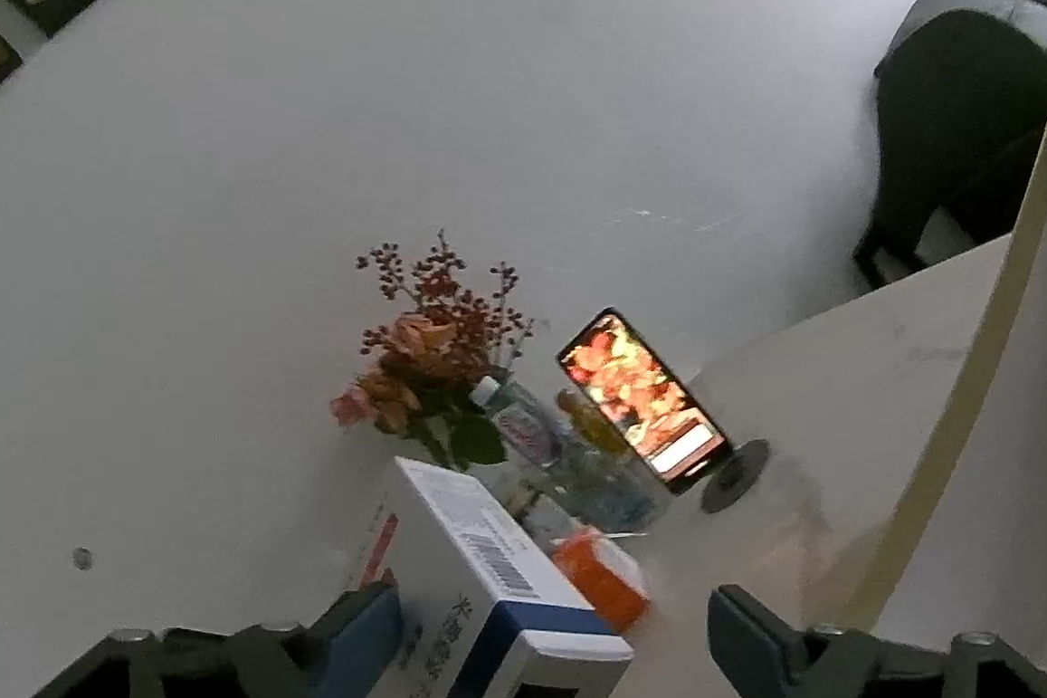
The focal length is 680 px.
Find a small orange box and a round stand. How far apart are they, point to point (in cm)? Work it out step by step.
Small orange box: pixel (605, 581), depth ≈ 56.9 cm
Round stand: pixel (736, 478), depth ≈ 63.0 cm
Gap across the image ≈ 15.4 cm
Depth gap = 63.0 − 56.9 = 6.1 cm
Total distance = √(gap across the image² + depth gap²) = √(15.4² + 6.1²) = 16.6 cm
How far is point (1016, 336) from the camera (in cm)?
22.4
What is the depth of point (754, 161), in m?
1.06
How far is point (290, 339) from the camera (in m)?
0.85
